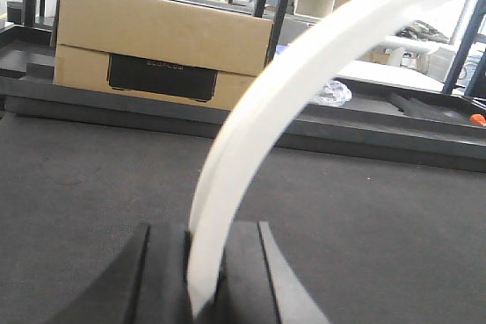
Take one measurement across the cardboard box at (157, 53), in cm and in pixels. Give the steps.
Actual span ≈ 21.6 cm
Endpoints: (150, 98), (167, 1)
Span in the image = √((167 - 150)² + (98 - 1)²) = 98 px
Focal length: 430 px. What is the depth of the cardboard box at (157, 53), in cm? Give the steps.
Distance from the camera = focal length · actual span / span in the image = 430 · 21.6 / 98 = 94.8 cm
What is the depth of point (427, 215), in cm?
87.1
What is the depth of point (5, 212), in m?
0.637
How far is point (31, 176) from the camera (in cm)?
73.6
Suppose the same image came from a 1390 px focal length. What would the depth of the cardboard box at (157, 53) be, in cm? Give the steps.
Distance from the camera = focal length · actual span / span in the image = 1390 · 21.6 / 98 = 306.4 cm
